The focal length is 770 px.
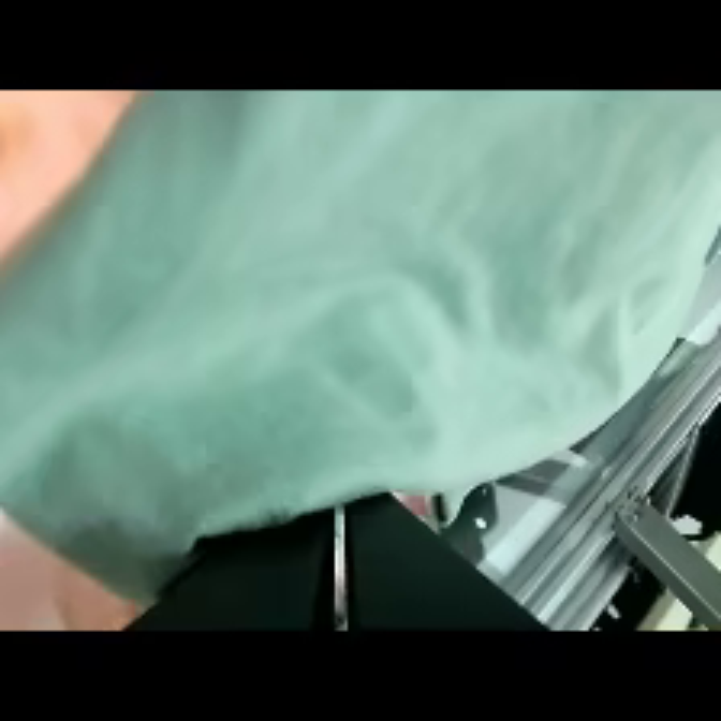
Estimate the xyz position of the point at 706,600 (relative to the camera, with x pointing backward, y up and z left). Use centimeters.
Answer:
(-48.4, -14.2, -23.2)

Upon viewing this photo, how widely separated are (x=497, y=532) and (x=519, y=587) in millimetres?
103

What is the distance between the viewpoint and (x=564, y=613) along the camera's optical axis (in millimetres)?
614

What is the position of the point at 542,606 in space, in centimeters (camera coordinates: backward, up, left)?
(-48.4, -14.7, -12.9)

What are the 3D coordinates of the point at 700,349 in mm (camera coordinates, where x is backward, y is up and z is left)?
(-557, 17, -262)

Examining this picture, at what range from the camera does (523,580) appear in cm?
48.5

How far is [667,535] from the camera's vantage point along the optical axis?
0.520m

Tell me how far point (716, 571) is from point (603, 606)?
0.160 meters

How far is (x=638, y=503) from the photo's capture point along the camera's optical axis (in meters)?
0.536

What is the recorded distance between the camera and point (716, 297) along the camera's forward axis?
1.734ft

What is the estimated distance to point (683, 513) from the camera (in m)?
0.679

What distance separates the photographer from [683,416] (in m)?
0.588

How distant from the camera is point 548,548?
0.499 m

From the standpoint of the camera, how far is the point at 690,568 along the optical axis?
19.76 inches

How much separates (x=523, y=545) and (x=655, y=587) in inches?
15.28
